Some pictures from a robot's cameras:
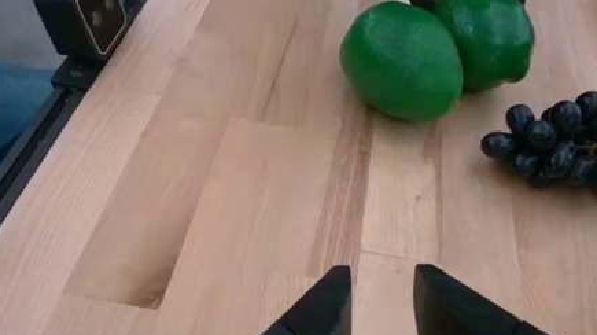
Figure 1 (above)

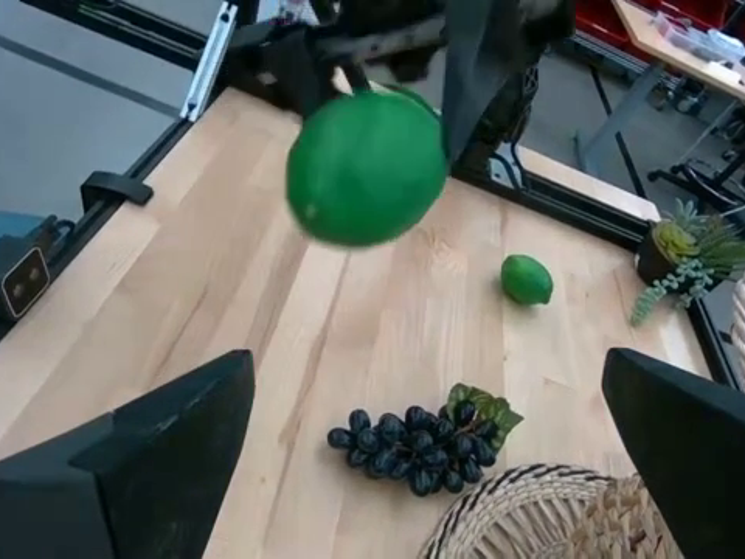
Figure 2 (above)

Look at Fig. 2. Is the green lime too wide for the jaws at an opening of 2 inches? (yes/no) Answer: Yes.
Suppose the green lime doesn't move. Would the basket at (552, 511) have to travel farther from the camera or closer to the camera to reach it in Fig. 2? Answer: Closer.
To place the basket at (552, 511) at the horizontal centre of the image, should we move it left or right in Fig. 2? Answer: Left.
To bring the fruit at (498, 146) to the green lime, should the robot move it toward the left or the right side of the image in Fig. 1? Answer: Left.
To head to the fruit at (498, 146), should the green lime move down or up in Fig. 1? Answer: Down.
